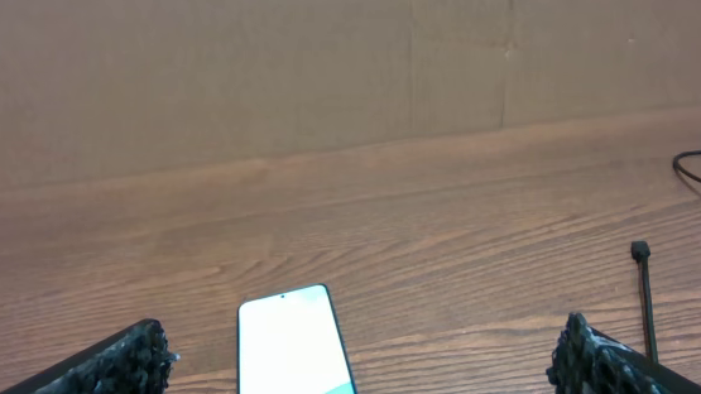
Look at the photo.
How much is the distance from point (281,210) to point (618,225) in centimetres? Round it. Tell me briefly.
36 cm

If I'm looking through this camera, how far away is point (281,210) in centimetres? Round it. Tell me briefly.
Looks like 48 cm.

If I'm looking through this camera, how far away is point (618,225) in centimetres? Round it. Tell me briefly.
The depth is 39 cm.

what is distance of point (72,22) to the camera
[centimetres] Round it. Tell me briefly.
The camera is 52 cm from point (72,22).

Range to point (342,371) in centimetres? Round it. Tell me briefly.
Around 27 cm.

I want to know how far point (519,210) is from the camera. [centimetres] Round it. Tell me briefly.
Depth: 43 cm.

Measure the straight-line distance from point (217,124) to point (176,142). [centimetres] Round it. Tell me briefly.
They're about 7 cm apart.

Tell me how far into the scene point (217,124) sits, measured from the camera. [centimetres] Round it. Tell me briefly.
It's 59 cm away.

